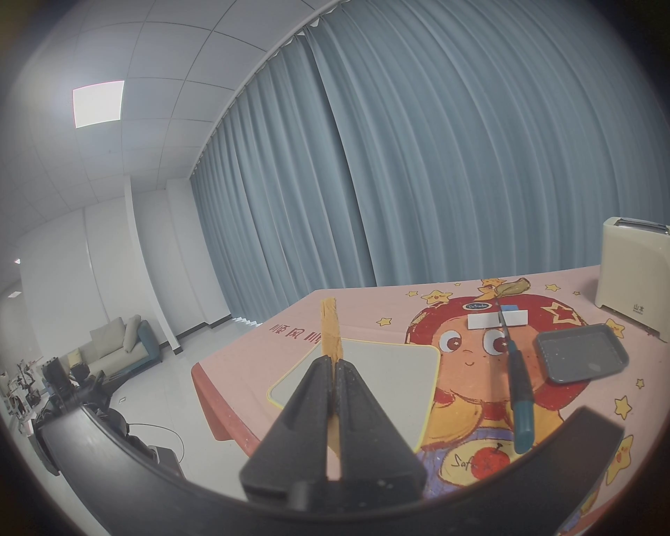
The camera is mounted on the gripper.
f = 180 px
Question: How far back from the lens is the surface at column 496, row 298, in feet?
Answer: 1.1 ft

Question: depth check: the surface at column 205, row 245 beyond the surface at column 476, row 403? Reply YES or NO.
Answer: YES

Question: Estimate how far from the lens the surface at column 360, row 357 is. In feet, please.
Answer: 1.0 ft

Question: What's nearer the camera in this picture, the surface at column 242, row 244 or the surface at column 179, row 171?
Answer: The surface at column 242, row 244

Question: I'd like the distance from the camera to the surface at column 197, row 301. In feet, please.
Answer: 9.5 ft

